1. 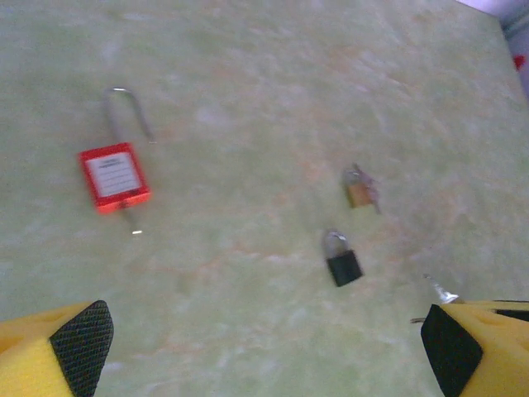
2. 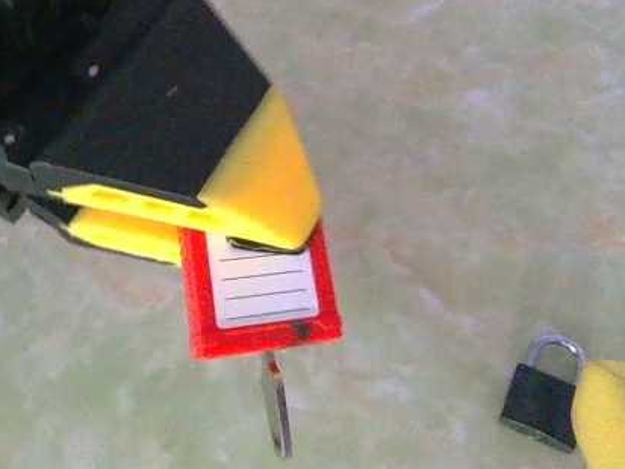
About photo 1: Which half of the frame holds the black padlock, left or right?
right
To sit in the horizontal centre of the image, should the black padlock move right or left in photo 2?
left
